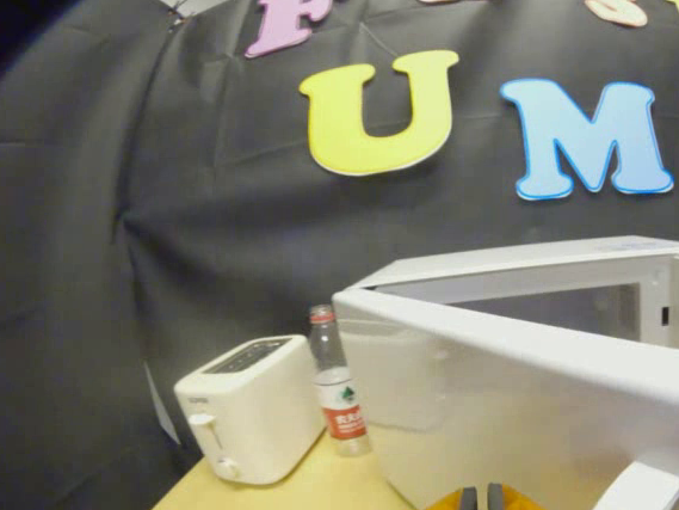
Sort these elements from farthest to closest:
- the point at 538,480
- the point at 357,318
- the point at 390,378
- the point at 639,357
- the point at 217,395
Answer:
the point at 217,395
the point at 357,318
the point at 390,378
the point at 538,480
the point at 639,357

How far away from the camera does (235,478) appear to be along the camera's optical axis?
1.487ft

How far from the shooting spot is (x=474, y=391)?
16.2 cm

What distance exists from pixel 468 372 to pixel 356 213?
631mm

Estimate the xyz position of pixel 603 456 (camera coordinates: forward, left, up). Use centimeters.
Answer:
(9.0, -8.6, -7.9)

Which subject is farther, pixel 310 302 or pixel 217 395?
pixel 310 302

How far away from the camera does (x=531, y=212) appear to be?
0.68 meters

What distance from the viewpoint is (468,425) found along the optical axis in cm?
17.0

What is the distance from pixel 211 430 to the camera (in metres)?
0.45

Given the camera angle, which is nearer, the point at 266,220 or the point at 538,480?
the point at 538,480

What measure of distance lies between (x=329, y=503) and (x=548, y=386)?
1.335ft

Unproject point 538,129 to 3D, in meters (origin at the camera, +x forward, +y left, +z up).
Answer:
(0.686, -0.384, 0.317)

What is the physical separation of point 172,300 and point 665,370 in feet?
3.13

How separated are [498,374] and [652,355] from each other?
6.8 centimetres

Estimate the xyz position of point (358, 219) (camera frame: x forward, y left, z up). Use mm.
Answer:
(773, -36, 81)

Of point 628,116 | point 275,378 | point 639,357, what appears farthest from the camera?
point 628,116

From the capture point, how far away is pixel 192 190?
86.7 cm

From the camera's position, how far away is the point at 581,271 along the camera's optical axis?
317mm

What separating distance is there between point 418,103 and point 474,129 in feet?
0.45

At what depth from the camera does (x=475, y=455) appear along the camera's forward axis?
0.17 metres

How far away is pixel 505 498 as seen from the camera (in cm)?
10.3

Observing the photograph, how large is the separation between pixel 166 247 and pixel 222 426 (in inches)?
22.62

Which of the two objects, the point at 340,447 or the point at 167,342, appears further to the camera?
the point at 167,342
